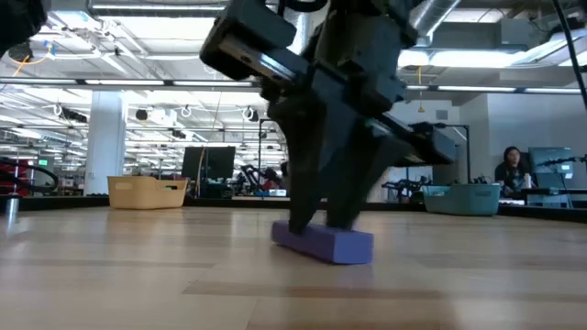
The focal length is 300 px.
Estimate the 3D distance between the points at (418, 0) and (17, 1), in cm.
63.3
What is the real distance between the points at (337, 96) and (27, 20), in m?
0.618
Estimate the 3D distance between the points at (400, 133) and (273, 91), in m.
0.101
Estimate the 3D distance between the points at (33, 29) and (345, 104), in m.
0.623
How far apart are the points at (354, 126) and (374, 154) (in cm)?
3.1
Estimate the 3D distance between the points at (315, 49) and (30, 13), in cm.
57.5
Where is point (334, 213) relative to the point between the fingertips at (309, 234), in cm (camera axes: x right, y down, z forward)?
1.5, -1.3, 0.2
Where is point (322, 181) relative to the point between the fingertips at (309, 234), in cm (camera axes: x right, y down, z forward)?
0.6, -3.3, -1.5
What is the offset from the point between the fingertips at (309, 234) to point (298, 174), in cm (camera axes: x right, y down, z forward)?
-0.7, -3.7, -0.7
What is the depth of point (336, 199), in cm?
19.0
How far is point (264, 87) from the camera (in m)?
0.233
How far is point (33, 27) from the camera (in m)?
0.521
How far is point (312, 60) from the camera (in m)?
0.213
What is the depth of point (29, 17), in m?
0.508
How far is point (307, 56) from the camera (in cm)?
21.1
